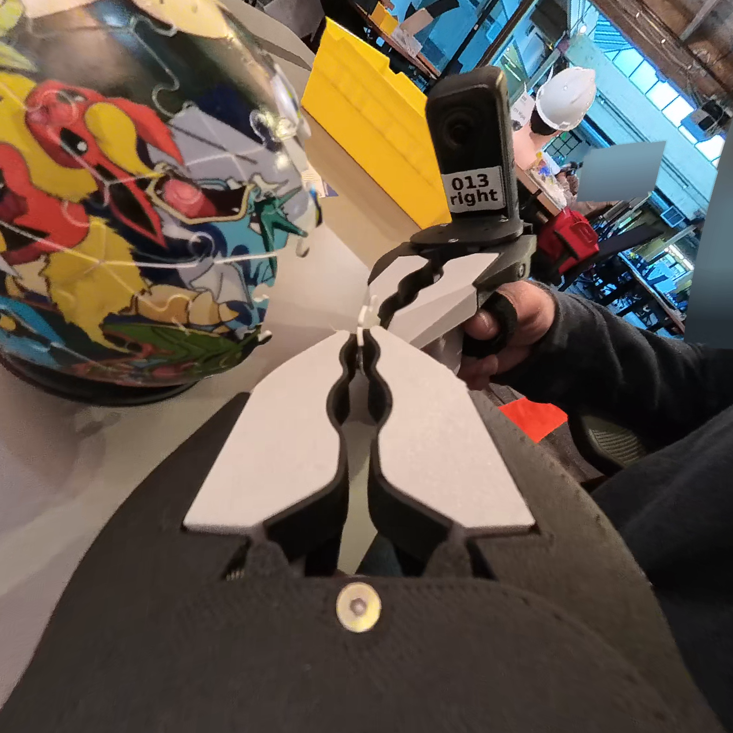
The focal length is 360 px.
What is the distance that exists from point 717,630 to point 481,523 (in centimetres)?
18.7

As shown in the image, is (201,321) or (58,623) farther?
(201,321)

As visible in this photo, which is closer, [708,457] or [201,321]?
[201,321]

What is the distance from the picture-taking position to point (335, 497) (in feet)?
0.231

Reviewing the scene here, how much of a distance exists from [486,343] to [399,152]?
390 millimetres

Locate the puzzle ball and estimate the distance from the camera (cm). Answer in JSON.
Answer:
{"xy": [112, 195], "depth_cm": 7.4}

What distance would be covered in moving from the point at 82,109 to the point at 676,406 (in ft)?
1.323

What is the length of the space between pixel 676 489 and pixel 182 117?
0.970 feet

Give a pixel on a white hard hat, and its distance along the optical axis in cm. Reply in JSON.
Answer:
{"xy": [565, 96], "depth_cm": 137.5}

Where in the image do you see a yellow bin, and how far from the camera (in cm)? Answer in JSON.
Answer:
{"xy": [368, 120], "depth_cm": 47.7}

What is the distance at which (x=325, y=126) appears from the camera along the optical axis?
1.667 ft

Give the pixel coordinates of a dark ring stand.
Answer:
(93, 384)

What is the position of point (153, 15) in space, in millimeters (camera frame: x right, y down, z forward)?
(-46, -76, 75)

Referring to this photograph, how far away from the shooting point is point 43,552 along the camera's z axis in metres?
0.113

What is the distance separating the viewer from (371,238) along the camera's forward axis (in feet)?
1.304

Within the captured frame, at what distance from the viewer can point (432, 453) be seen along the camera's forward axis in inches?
3.03

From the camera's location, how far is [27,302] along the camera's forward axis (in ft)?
0.264

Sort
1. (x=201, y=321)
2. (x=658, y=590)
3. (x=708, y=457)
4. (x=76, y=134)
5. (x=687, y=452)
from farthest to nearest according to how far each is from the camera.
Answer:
(x=687, y=452) > (x=708, y=457) > (x=658, y=590) > (x=201, y=321) > (x=76, y=134)

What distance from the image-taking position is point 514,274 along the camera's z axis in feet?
0.618

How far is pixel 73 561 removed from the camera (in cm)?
11.5

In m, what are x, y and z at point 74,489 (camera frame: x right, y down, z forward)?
(-0.104, 0.043, 0.125)
